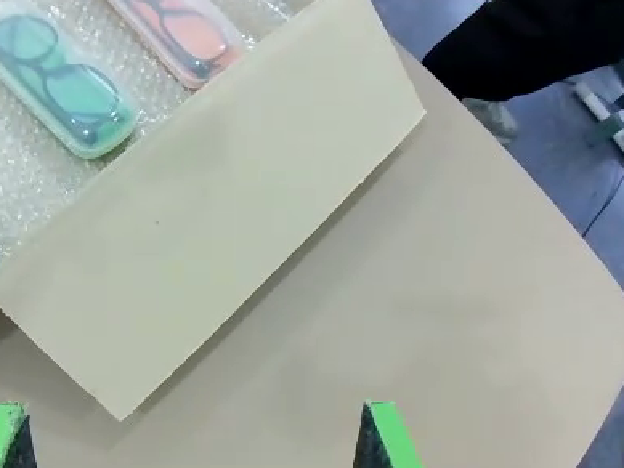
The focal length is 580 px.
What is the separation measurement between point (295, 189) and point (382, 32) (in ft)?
0.48

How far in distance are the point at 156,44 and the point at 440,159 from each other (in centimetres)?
26.0

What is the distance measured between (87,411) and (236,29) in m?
0.32

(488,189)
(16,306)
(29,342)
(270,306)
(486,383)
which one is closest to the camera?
(16,306)

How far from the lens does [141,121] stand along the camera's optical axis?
428 mm

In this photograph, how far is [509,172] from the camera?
52.6 cm

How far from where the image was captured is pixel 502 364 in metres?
0.47

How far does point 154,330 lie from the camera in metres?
0.35

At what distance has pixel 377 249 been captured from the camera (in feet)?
1.52

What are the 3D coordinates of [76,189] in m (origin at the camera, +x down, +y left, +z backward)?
(-0.034, 0.171, -0.399)

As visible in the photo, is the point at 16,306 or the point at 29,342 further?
the point at 29,342

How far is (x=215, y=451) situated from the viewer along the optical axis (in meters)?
0.39

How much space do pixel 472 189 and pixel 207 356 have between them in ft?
0.90

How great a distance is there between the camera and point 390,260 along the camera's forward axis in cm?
46.5

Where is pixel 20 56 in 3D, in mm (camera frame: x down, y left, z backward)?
(-140, 218, -389)

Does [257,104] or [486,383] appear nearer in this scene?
[257,104]

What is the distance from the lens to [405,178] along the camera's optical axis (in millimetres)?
489

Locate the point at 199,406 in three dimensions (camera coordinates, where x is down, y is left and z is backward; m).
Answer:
(0.123, 0.079, -0.394)

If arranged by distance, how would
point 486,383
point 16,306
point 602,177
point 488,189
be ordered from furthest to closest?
point 602,177, point 488,189, point 486,383, point 16,306

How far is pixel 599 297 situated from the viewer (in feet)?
1.72

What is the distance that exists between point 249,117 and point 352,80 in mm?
93

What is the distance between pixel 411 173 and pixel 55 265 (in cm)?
30.4

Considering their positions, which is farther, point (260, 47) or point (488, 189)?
point (488, 189)
